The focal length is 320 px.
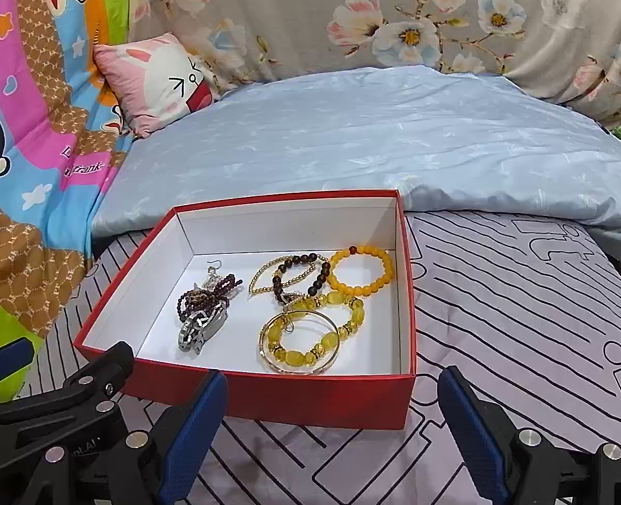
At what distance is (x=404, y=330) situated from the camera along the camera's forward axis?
0.606 ft

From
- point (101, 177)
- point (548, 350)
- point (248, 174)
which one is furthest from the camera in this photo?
point (101, 177)

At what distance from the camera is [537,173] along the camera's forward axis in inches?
13.92

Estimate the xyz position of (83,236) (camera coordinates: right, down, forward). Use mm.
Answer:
(-346, -35, 399)

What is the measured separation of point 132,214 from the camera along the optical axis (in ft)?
1.296

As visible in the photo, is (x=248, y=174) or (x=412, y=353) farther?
(x=248, y=174)

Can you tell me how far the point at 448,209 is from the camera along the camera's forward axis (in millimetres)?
339

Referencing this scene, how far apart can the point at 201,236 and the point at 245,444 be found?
22.4 cm

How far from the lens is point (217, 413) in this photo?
9.8 centimetres

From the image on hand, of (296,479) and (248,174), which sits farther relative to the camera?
(248,174)

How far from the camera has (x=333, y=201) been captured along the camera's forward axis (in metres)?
0.286

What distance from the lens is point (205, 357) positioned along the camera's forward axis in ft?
0.773

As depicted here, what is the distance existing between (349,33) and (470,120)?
58.3 cm

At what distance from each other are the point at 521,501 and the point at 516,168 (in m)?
0.436

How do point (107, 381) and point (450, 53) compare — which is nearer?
point (107, 381)

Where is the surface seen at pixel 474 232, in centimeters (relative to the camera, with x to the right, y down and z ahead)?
(17.3, -2.5, 31.0)

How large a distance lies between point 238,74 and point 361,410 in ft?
3.736

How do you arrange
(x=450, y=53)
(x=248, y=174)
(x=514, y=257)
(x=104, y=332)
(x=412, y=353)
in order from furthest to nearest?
(x=450, y=53) > (x=248, y=174) > (x=514, y=257) > (x=104, y=332) > (x=412, y=353)

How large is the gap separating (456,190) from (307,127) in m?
0.321

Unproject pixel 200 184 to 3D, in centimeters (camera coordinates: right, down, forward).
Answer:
(-15.2, -9.6, 41.7)

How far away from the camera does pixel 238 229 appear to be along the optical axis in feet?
1.053

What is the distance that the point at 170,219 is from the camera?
0.311m

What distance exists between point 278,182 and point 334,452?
0.301m
